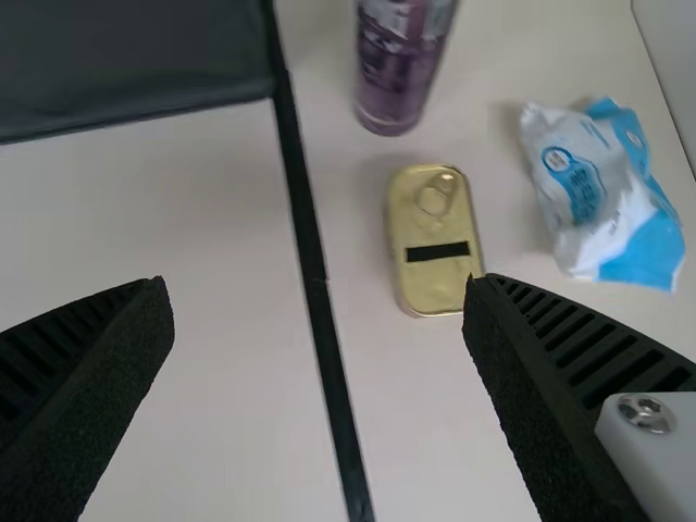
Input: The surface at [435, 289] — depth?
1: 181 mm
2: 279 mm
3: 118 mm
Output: 2
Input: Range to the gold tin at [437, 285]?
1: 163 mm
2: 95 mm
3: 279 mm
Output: 3
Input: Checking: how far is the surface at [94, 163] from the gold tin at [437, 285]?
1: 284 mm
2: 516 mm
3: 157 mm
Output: 1
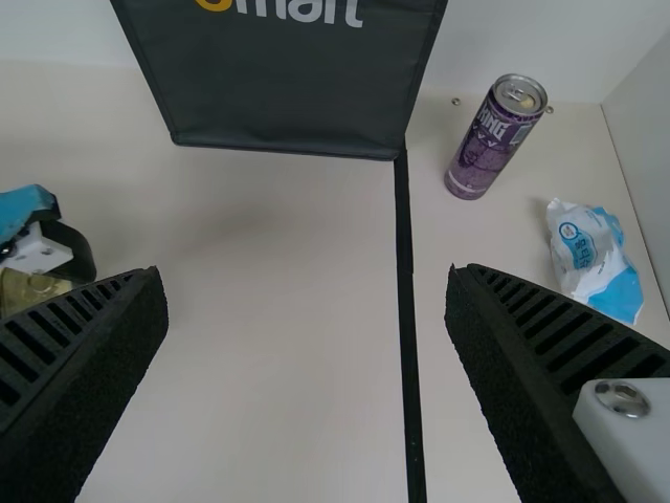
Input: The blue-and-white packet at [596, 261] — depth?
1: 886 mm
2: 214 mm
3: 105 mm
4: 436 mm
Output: 4
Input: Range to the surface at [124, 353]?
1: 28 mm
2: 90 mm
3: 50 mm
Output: 2
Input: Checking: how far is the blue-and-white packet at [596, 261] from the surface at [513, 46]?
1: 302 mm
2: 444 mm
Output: 1
